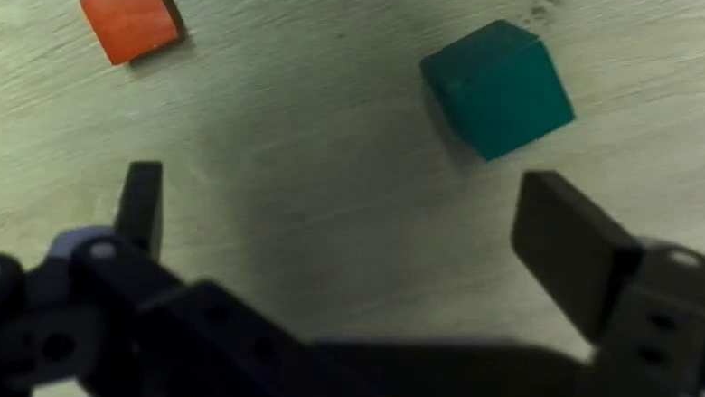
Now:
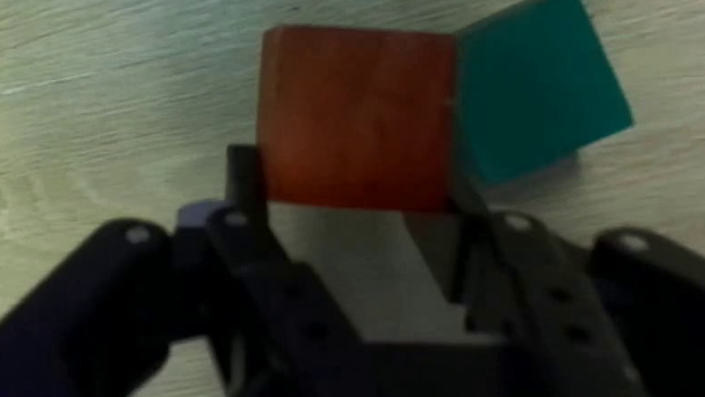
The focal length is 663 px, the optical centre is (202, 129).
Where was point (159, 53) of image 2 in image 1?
[242, 77]
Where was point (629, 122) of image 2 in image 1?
[572, 117]
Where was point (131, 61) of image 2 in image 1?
[222, 84]
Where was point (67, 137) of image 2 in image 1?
[178, 141]
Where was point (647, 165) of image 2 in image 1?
[577, 117]
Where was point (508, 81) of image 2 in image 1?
[497, 98]
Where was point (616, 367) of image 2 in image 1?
on the gripper
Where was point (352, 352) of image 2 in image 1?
on the gripper
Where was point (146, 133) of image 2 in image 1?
[237, 132]
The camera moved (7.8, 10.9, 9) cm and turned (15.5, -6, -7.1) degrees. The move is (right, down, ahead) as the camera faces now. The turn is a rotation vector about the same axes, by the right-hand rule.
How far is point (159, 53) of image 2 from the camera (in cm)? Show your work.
Same point in image 1: (242, 77)
Lens distortion: small
With the camera's turn undone = (242, 77) rotated by (-15.5, 6, 7.1) degrees = (309, 268)
Shift in y = 268 − 53 = 215 px
Pixels from centre = 268 − 129 = 139 px
Depth = (focal length × move down − pixels from centre × move ahead) / shift = (663 × 10.9 − 139 × 9) / 215 = (7226.7 − 1251) / 215 = 5975.7 / 215 = 27.8 cm
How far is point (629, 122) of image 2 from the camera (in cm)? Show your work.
Same point in image 1: (572, 117)
Lens distortion: small
With the camera's turn undone = (572, 117) rotated by (-15.5, 6, 7.1) degrees = (675, 362)
Shift in y = 362 − 122 = 240 px
Pixels from centre = 362 − 129 = 233 px
Depth = (focal length × move down − pixels from centre × move ahead) / shift = (663 × 10.9 − 233 × 9) / 240 = (7226.7 − 2097) / 240 = 5129.7 / 240 = 21.4 cm
